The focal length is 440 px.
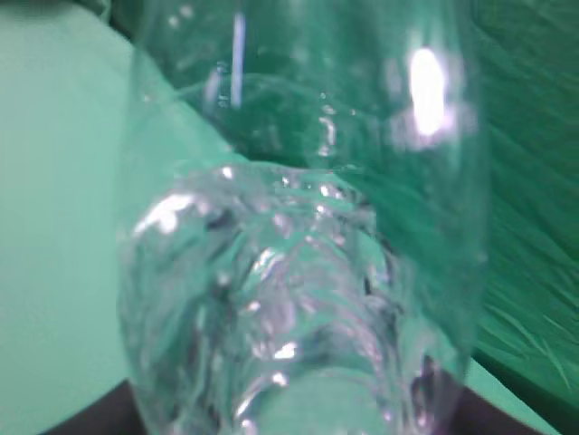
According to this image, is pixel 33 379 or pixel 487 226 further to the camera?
pixel 487 226

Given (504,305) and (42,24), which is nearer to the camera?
(504,305)

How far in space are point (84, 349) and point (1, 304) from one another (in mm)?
65

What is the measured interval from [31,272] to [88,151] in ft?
0.469

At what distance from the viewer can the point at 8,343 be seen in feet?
0.949

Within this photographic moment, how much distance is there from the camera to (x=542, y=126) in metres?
0.347

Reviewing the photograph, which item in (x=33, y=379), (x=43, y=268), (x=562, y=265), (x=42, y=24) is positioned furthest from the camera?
(x=42, y=24)

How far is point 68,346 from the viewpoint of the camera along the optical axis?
300mm

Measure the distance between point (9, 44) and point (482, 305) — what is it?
573 mm

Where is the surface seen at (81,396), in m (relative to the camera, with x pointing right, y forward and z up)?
(-0.132, 0.282, -0.123)

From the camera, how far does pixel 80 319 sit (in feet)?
1.036

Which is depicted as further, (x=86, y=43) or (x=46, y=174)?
(x=86, y=43)

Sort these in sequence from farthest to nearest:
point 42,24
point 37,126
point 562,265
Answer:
point 42,24 → point 37,126 → point 562,265

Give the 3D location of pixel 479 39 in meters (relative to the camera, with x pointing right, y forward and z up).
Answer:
(0.148, 0.351, 0.127)

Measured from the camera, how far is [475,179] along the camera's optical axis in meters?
0.395

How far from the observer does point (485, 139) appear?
1.270 feet

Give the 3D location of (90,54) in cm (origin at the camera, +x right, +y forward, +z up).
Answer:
(-24.1, 54.0, 17.7)

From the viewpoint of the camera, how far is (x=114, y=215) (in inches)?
15.22

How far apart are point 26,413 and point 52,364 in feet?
0.104

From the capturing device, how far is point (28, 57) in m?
0.497

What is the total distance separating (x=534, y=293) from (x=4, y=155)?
1.580 feet

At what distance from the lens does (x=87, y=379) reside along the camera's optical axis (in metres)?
0.290
